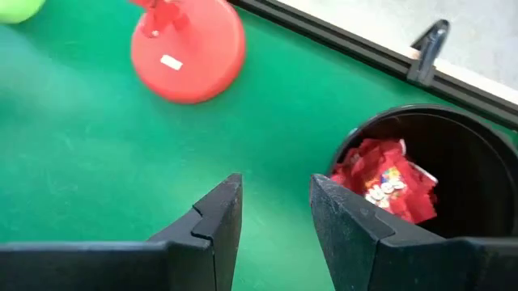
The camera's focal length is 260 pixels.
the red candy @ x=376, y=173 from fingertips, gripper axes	3.8 inches right / 2.0 inches down / 4.6 inches forward.
